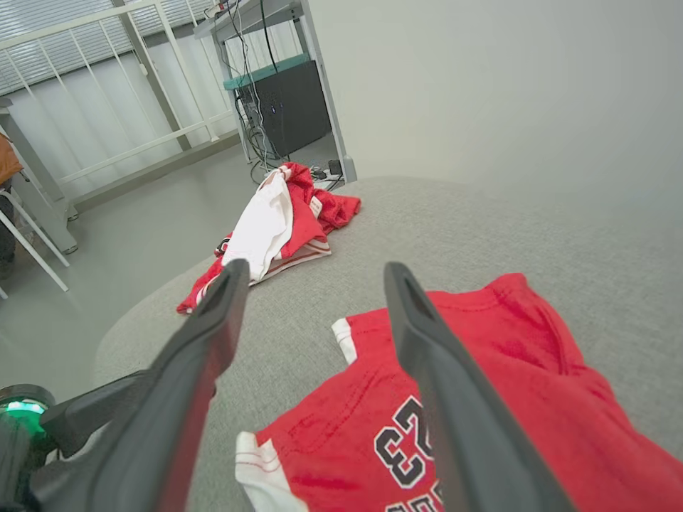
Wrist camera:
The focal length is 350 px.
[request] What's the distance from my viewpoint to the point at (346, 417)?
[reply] Roughly 205 millimeters
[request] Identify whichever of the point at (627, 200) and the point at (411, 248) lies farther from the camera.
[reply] The point at (627, 200)
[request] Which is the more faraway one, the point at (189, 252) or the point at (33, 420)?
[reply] The point at (189, 252)
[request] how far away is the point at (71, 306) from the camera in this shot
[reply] Roughly 1446 millimeters
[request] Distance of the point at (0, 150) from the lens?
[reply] Roughly 1444 millimeters
